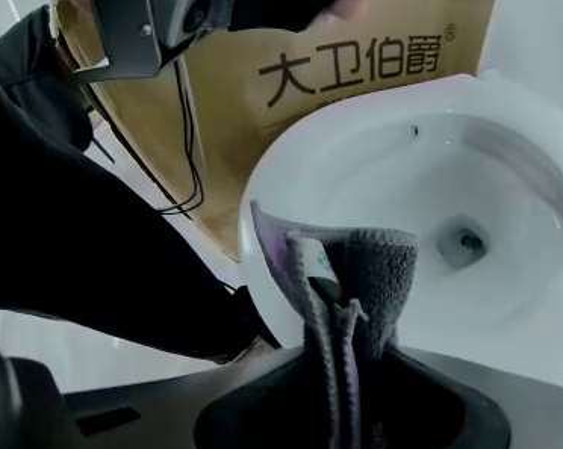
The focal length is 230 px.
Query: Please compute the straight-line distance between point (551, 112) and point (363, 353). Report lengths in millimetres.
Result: About 401 mm
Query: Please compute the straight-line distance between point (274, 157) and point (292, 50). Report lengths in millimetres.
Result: About 204 mm
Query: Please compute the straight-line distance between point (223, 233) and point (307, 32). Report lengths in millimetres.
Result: About 436 mm
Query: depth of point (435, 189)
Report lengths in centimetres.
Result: About 33.8 cm
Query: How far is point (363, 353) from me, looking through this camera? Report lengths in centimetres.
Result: About 8.0 cm
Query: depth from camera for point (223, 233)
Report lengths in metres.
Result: About 0.558 m
